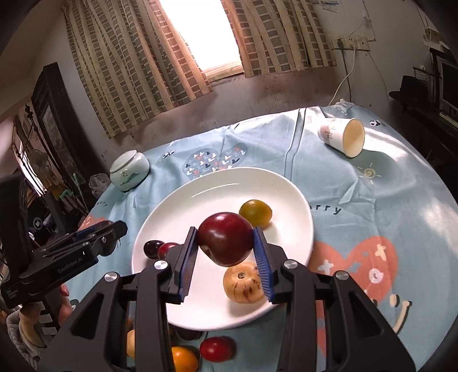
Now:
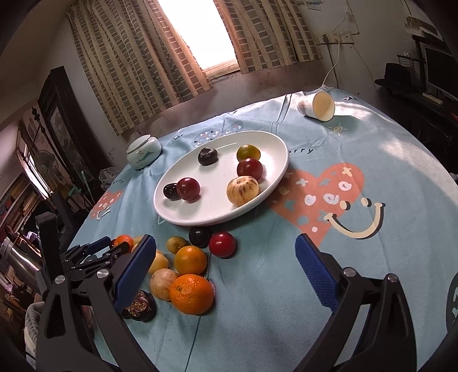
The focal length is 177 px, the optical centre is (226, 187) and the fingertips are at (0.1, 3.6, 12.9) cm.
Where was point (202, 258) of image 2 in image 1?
[193, 365]
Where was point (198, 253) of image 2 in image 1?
[188, 362]
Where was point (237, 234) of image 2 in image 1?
[235, 335]
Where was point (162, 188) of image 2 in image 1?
[142, 244]
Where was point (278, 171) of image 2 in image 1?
[298, 250]
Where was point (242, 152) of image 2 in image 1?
[248, 211]
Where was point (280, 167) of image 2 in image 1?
[301, 244]
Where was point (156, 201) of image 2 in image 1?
[134, 262]
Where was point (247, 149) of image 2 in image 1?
[254, 209]
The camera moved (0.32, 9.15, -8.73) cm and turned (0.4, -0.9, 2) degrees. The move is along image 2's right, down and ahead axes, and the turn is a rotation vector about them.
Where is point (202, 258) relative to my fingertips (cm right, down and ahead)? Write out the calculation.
In image 1: (193, 365)
Lens distortion: too large to triangulate
Depth ≈ 19.1 cm
Right of the camera ≈ -2.8 cm
Down from the camera ≈ 8.3 cm
Offset = (right, down, depth) - fingertips = (-2.8, 8.3, 19.1) - (0.1, 3.6, 12.9) = (-2.9, 4.7, 6.2) cm
Between the fingers? no
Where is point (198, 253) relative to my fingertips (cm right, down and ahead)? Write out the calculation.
In image 1: (188, 362)
Lens distortion: too large to triangulate
Depth ≈ 19.1 cm
Right of the camera ≈ -3.3 cm
Down from the camera ≈ 7.7 cm
Offset = (right, down, depth) - fingertips = (-3.3, 7.7, 19.1) - (0.1, 3.6, 12.9) = (-3.4, 4.1, 6.2) cm
Between the fingers? no
